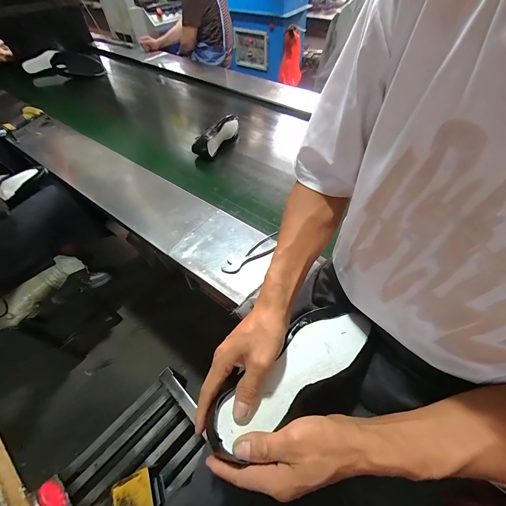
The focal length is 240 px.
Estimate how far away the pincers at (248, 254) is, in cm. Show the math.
Edges: (220, 269), (278, 234)
Actual size across the line of sight ≈ 18.7 cm
Size in pixels = sqrt((278 - 220)^2 + (269 - 234)^2) = 68 px
Distance = focal length * actual size / size in pixels = 240 * 18.7 / 68 = 66.0 cm
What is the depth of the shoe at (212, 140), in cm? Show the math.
Edges: (196, 154), (238, 117)
Actual size across the line of sight ≈ 23.8 cm
Size in pixels = sqrt((238 - 196)^2 + (154 - 117)^2) = 56 px
Distance = focal length * actual size / size in pixels = 240 * 23.8 / 56 = 102.0 cm
